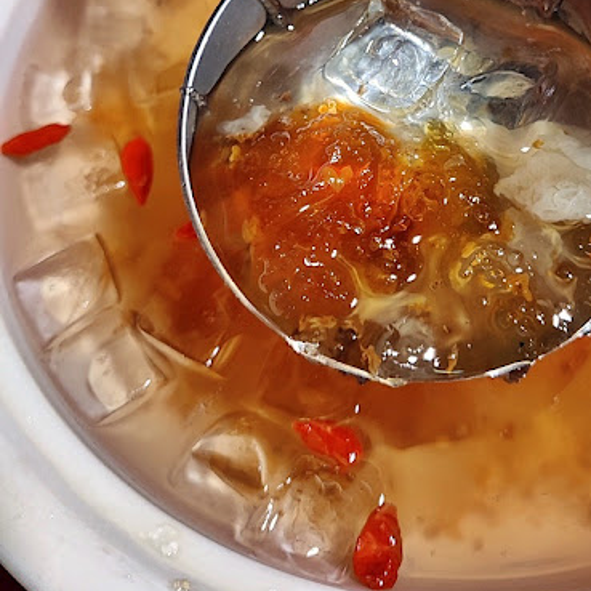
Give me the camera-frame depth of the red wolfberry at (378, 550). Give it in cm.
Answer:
About 24.7 cm.
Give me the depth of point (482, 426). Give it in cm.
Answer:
About 26.7 cm.
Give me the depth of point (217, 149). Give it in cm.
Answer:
About 27.1 cm.
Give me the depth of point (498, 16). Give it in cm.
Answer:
About 29.2 cm.
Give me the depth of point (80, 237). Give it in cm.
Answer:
About 28.5 cm.
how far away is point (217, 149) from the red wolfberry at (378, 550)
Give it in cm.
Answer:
About 8.3 cm.
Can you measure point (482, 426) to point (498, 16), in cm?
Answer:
About 8.7 cm.
